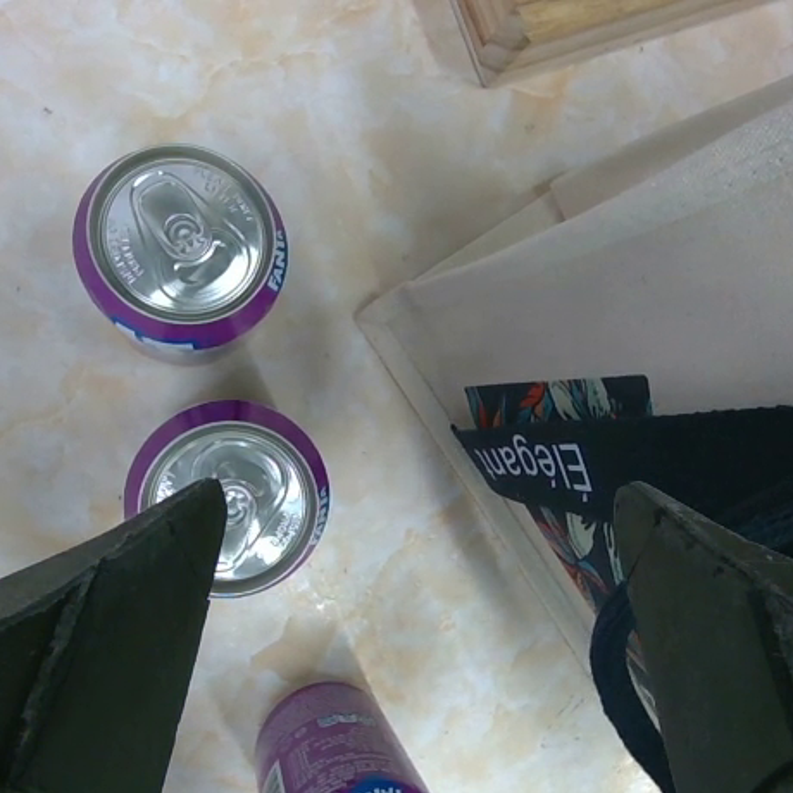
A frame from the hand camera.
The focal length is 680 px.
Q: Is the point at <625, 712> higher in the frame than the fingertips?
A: no
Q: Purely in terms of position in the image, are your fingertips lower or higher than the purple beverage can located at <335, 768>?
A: higher
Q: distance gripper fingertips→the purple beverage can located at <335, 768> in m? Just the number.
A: 0.152
